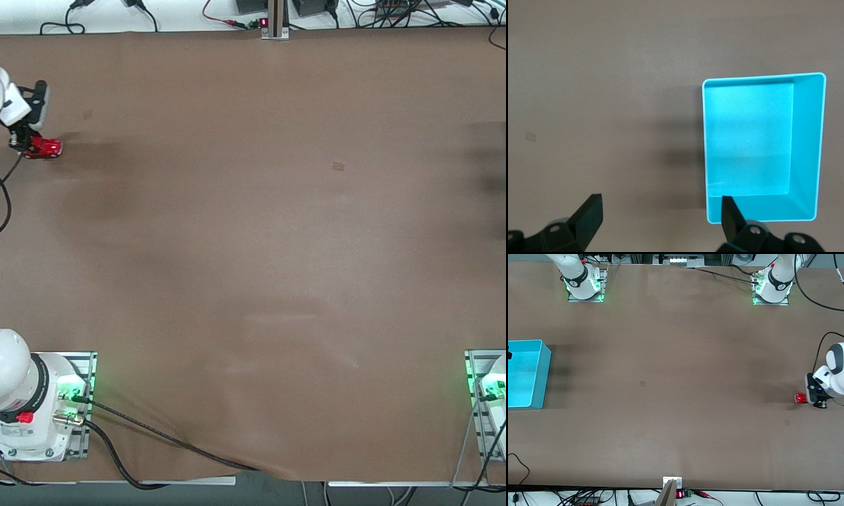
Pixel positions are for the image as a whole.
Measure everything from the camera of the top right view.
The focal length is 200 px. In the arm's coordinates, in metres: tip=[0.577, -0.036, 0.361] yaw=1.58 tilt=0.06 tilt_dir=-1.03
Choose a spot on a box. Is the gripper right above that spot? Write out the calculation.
Box: pixel (819, 147)
Spot straight below the gripper: (678, 129)
Offset right in the picture ~ 0.297 m
Offset up in the picture ~ -0.026 m
Picture right, in the arm's axes = (cos(yaw), sin(yaw)) = (cos(1.58), sin(1.58)) = (-0.009, 1.000)
Picture up, in the arm's axes = (-sin(yaw), cos(yaw)) = (-1.000, -0.009)
Move = offset right * picture right + offset up * picture up = 0.297 * (-0.009, 1.000) + (-0.026) * (-1.000, -0.009) = (0.023, 0.297) m
Goal = tip + move = (0.577, -0.036) + (0.023, 0.297) = (0.600, 0.261) m
Length of the move = sqrt(0.023**2 + 0.297**2) = 0.298 m
Lined up (within 0.02 m)? 0.298 >= 0.02, so no
